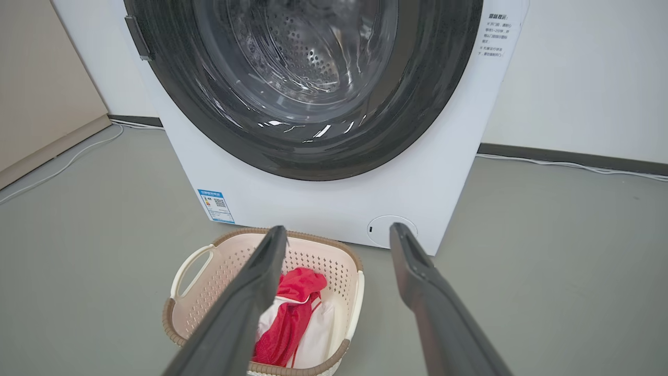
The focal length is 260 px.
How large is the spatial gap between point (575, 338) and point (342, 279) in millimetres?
441

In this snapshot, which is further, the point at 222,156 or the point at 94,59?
the point at 94,59

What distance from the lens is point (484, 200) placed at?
2.366 ft

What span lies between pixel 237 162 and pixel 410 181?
344mm

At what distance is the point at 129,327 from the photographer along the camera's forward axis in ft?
1.67

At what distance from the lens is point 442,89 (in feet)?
1.10

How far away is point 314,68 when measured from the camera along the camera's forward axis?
16.22 inches

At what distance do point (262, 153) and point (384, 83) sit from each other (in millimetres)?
244

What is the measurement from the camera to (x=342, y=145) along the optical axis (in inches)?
16.72

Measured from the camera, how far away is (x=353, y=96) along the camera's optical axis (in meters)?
0.40

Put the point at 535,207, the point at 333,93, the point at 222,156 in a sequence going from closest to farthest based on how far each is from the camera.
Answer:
the point at 333,93 → the point at 222,156 → the point at 535,207

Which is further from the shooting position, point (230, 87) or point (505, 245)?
point (505, 245)

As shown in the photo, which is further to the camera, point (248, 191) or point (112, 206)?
point (112, 206)

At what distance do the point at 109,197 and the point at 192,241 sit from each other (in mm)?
426

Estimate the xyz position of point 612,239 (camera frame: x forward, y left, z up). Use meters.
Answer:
(0.591, -0.681, -0.126)

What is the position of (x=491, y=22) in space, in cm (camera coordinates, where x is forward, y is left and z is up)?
(29.6, -18.9, 19.6)

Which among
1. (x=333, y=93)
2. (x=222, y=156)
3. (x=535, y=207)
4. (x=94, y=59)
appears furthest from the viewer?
(x=94, y=59)

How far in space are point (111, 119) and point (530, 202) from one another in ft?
5.86

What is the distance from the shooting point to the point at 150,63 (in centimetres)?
39.3

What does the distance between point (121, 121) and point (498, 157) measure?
168.8cm

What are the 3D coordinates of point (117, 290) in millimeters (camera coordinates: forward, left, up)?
(576, 502, -238)

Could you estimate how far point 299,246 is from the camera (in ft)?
1.58

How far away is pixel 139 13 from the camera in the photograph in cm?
35.0
